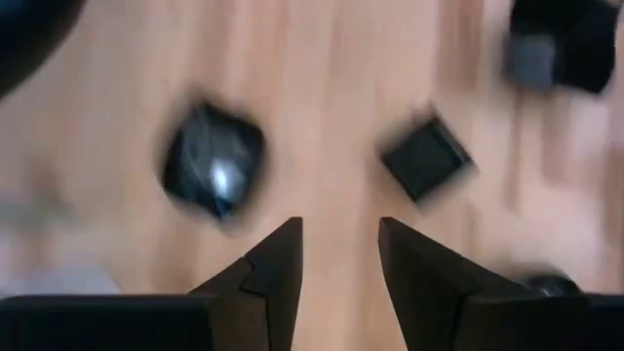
Input: For a 8 centimeters opening, is the small square glossy black dish seen at [425, 159] narrow enough? Answer yes or no.
Output: yes
Input: From where this photo was taken, how far away is the small square glossy black dish seen at [425, 159] (cm)? Tell me briefly.
Output: Roughly 26.5 centimeters from the viewpoint.
Input: So how far away from us is the rounded glossy black dish seen at [212, 163] in this picture (cm)? Tell me briefly.
Output: Roughly 25.0 centimeters.
